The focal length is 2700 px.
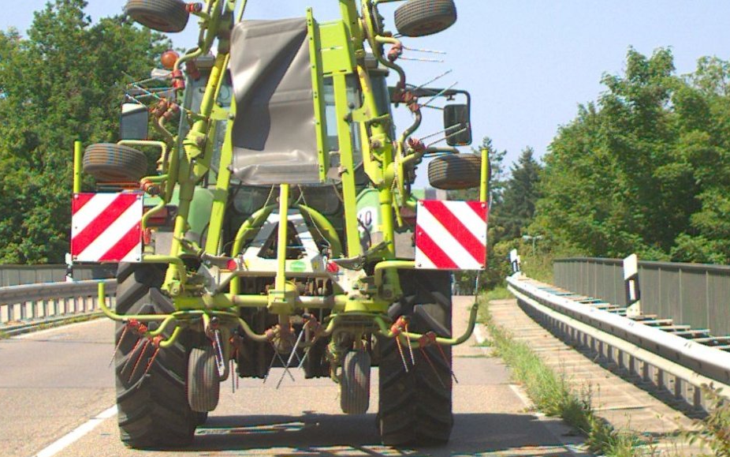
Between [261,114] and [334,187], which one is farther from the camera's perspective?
[334,187]

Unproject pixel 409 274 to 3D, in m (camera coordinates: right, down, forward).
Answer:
(0.27, 0.28, 16.43)

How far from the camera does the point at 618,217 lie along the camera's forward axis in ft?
203

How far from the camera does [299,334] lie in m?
16.5

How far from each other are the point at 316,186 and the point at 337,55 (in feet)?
7.38

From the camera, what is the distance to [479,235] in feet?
52.0

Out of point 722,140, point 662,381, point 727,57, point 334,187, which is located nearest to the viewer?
point 334,187

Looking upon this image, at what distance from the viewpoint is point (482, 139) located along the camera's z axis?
54.8ft

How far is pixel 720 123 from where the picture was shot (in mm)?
60451

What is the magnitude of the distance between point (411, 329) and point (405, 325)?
0.17 metres

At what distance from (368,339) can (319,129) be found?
9.05ft

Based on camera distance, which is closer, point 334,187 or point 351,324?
point 351,324

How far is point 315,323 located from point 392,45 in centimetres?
241

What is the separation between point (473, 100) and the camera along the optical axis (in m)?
20.0

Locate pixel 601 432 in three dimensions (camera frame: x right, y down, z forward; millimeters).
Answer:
(1697, 1455, 19361)

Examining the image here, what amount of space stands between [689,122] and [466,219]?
4696cm

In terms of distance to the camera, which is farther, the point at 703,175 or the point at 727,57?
the point at 727,57

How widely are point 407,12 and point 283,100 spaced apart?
1302mm

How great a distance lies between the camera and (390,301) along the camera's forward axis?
53.8ft

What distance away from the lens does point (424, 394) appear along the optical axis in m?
17.9

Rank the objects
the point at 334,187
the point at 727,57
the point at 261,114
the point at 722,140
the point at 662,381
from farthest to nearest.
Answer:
1. the point at 727,57
2. the point at 722,140
3. the point at 662,381
4. the point at 334,187
5. the point at 261,114

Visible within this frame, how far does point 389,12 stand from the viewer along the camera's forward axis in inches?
661

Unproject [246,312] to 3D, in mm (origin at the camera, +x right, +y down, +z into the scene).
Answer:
(-722, 506, 16409)
